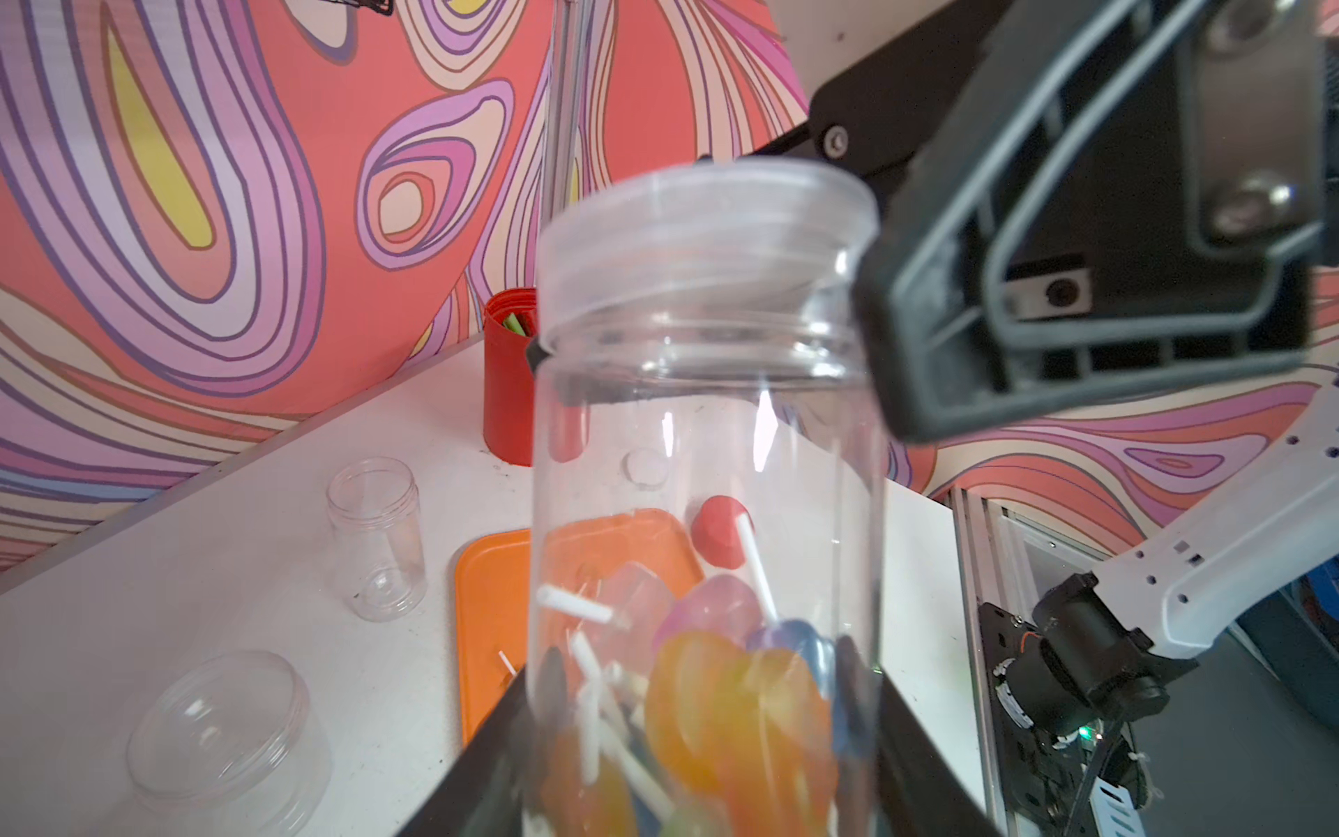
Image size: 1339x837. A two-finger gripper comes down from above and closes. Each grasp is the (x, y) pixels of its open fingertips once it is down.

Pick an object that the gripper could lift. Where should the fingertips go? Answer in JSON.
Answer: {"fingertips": [[312, 532], [434, 502]]}

